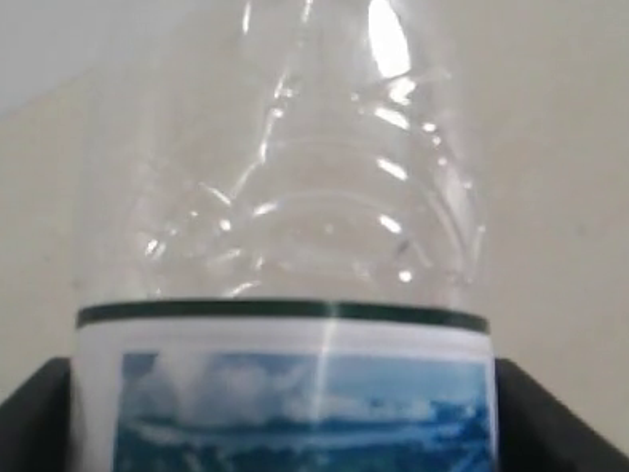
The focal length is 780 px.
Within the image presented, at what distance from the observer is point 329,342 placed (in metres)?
0.08

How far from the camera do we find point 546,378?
29.2 centimetres

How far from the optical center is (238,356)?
8.3cm

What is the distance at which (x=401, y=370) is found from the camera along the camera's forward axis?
0.09 m

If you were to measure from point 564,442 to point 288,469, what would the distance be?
0.113 ft

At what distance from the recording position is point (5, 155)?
1.912ft

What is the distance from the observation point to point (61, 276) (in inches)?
17.48

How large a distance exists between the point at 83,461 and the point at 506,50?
1.351 feet

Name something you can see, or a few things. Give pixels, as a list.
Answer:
- water bottle (283,222)

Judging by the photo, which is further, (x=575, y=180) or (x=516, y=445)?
(x=575, y=180)

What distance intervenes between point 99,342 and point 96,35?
57.6 cm

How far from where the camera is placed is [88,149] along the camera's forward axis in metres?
0.54

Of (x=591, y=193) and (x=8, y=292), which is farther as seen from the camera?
(x=8, y=292)

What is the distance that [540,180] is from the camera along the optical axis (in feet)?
1.21

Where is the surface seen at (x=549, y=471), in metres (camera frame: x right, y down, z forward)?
(0.026, 0.026, 0.091)

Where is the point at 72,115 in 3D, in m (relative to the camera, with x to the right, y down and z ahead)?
(-0.184, -0.092, 0.590)

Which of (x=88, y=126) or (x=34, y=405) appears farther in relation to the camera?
(x=88, y=126)
